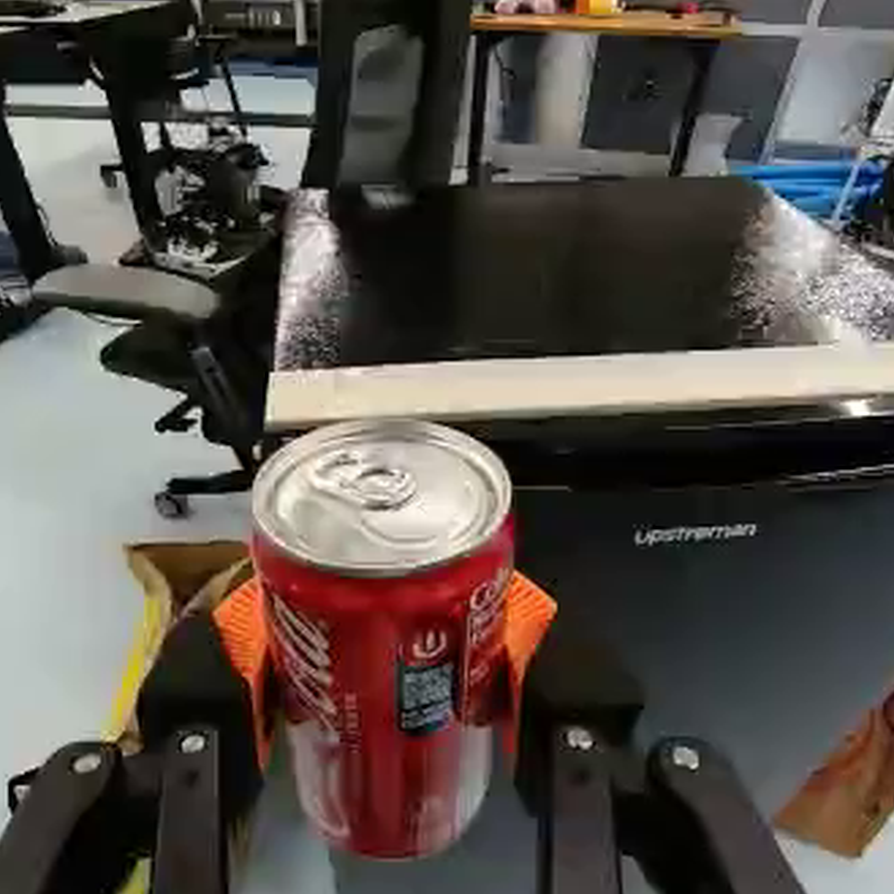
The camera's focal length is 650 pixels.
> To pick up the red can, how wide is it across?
4.9 centimeters
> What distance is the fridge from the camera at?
46.0 centimeters
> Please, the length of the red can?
11.6 centimeters
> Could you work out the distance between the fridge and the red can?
38.3 centimeters
